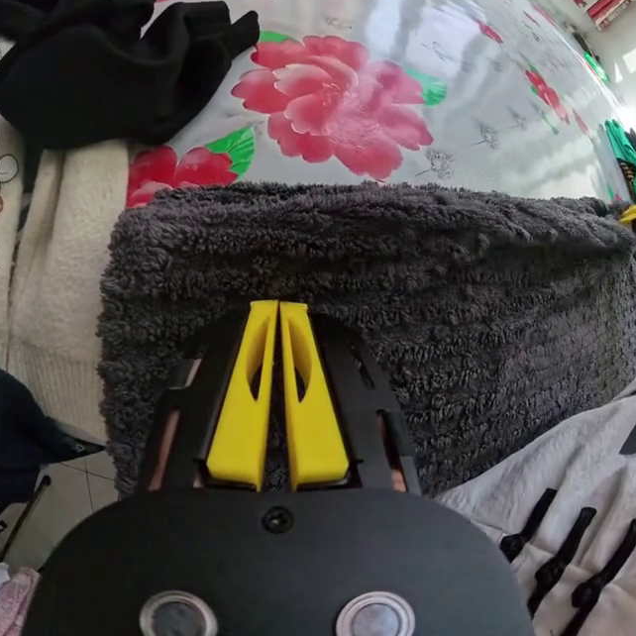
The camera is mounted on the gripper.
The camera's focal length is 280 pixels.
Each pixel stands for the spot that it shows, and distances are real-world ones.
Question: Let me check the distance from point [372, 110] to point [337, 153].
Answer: 7.5 cm.

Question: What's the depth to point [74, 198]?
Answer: 13.6 cm.

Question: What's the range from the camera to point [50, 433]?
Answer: 15.2 cm.

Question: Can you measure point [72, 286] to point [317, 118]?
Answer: 24.6 cm.

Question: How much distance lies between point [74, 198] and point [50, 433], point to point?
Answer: 19.3 cm.

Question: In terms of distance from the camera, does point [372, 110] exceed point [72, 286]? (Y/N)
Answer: Y.

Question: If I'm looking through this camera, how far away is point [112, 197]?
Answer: 15.9 cm.

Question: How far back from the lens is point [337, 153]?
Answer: 22.0 cm.

